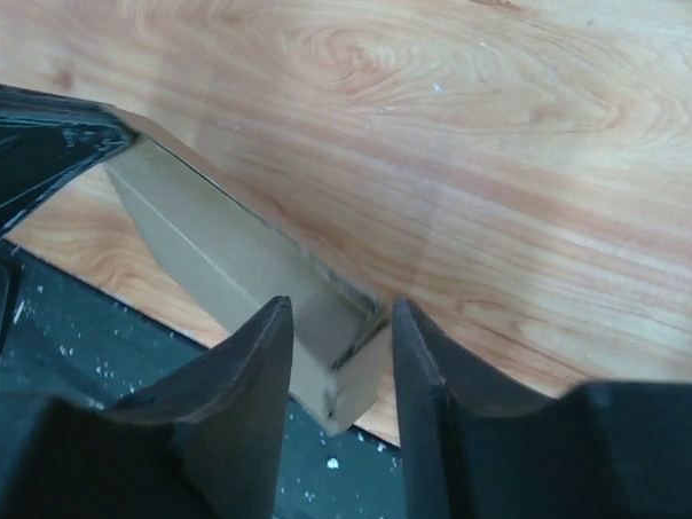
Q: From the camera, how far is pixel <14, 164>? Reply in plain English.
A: It's about 17.6 cm away.
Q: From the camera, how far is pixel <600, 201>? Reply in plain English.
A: It's about 19.2 cm away.
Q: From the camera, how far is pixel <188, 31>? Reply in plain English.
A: It's about 26.5 cm away.
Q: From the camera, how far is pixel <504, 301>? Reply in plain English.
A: It's about 20.9 cm away.
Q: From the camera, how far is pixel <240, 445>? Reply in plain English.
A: It's about 8.0 cm away.
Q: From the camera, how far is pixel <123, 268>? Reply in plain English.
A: It's about 29.4 cm away.
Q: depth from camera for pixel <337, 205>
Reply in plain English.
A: 23.6 cm.
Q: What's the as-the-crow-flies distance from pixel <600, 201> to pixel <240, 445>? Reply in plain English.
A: About 17.1 cm, straight-line.
